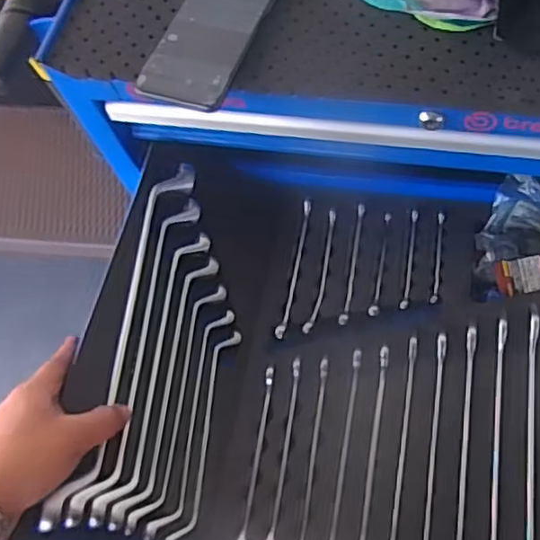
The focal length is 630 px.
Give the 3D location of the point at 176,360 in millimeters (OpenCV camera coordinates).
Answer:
(-79, 78, 574)

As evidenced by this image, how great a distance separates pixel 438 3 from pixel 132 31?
0.26 meters

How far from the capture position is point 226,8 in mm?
539

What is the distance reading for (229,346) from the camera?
59.1cm

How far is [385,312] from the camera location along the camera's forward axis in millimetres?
582

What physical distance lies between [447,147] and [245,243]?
218 mm

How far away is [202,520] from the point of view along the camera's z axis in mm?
535

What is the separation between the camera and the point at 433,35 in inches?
19.74

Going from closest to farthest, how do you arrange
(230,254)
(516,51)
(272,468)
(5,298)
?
(516,51)
(272,468)
(230,254)
(5,298)

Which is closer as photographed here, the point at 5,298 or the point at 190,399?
the point at 190,399

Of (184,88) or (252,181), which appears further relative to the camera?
(252,181)

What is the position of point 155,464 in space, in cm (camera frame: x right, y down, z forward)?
(-9.0, 15.6, 53.8)

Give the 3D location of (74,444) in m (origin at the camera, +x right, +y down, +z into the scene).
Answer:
(-0.140, 0.125, 0.490)

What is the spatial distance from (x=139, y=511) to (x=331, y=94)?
1.184 feet

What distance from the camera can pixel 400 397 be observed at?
1.792ft

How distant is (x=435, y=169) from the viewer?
0.63 meters

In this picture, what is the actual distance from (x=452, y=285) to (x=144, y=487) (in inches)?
12.47

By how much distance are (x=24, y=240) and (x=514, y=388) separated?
1.43 m

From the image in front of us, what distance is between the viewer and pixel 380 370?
556 mm

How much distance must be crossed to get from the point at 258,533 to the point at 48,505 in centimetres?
15.8

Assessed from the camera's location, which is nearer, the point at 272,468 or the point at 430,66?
the point at 430,66

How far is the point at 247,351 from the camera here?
23.17 inches

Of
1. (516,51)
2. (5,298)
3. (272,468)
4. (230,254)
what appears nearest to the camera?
(516,51)
